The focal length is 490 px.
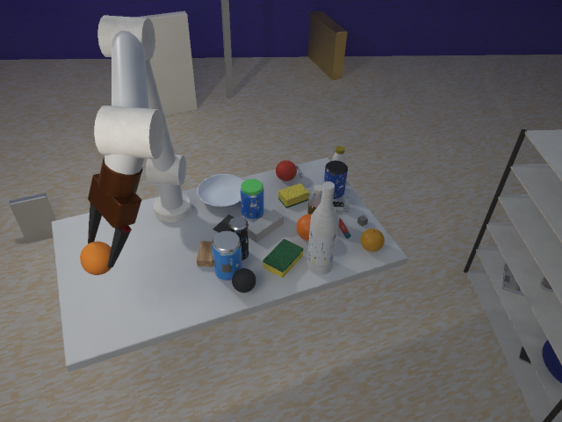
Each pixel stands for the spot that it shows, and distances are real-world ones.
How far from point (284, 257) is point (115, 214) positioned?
0.59 metres

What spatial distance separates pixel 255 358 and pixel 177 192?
2.747ft

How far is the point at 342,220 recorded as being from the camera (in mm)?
1565

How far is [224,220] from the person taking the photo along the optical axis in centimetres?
156.9

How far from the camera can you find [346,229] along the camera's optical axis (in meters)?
1.53

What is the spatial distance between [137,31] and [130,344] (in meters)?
0.74

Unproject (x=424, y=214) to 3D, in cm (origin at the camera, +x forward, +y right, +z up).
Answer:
(267.5, 77.8, -1.7)

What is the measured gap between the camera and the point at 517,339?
6.856 feet

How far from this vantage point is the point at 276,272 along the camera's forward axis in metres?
1.40

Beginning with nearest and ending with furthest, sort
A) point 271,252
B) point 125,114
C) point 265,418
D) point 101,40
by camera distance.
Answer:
point 125,114, point 101,40, point 271,252, point 265,418

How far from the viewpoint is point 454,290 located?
7.508ft

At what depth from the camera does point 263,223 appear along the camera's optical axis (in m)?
1.52

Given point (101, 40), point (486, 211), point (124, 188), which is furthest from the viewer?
point (486, 211)

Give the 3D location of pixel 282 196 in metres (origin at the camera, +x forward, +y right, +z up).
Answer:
(1.622, 0.004, 0.048)

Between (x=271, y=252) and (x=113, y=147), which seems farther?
(x=271, y=252)

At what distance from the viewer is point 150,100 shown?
1.23 metres

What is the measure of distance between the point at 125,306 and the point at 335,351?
101.7 cm

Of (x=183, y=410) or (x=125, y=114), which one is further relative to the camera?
(x=183, y=410)

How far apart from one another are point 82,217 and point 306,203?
2.367 ft

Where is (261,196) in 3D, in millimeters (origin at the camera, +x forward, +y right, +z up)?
(1531, -61, 45)

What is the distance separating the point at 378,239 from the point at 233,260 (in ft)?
1.42

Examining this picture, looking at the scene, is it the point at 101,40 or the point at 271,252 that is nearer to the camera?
the point at 101,40

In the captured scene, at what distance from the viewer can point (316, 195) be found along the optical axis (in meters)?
1.49
